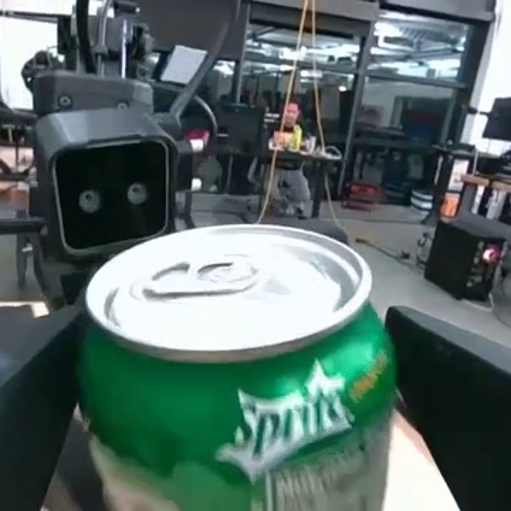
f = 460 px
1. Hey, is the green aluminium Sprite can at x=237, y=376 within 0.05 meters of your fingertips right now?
Yes
